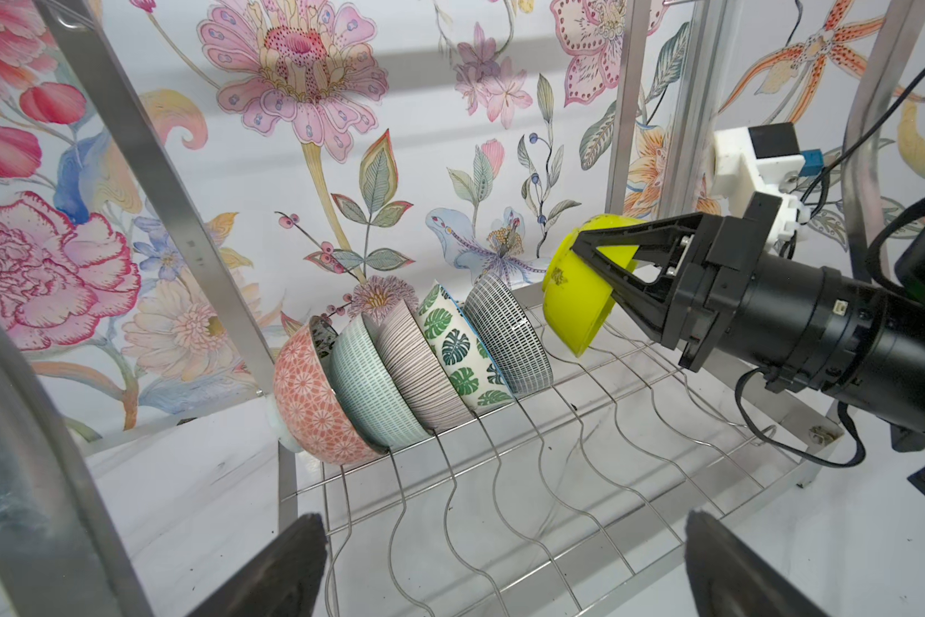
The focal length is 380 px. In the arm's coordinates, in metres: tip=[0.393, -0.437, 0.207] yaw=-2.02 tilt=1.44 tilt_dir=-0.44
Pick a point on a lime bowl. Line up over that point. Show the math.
Lime bowl: at (572, 300)
Where the gripper would land: below the image
Offset right in the image ≈ 0.050 m
Offset up in the image ≈ 0.178 m
Image right, in the arm's axes = (cos(yaw), sin(yaw)) = (cos(-2.02), sin(-2.02)) = (-0.434, -0.901)
Image up, in the arm's axes = (-sin(yaw), cos(yaw)) = (0.901, -0.434)
Move = offset right × image right + offset up × image up = 0.050 × (-0.434, -0.901) + 0.178 × (0.901, -0.434) = (0.139, -0.122) m
Goal = tip + move = (0.393, -0.437) + (0.139, -0.122) = (0.532, -0.559) m
Length of the move = √(0.139² + (-0.122)²) = 0.185 m
Lined up already (within 0.02 m)? 0.185 ≥ 0.02, so no
